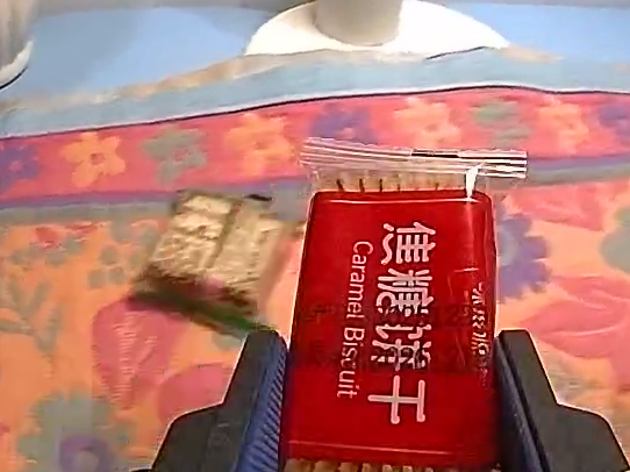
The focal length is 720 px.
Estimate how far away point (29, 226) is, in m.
0.28
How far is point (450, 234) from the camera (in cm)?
13.0
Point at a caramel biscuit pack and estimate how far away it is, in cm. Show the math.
Location: (391, 335)
Opposite edges: (292, 320), (496, 337)
Apparent size = sqrt((496 - 292)^2 + (337 - 320)^2) = 205 px
Real size: about 3.5 cm
Distance from the camera = focal length * real size / apparent size = 720 * 3.5 / 205 = 12.3 cm
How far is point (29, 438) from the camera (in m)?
0.21
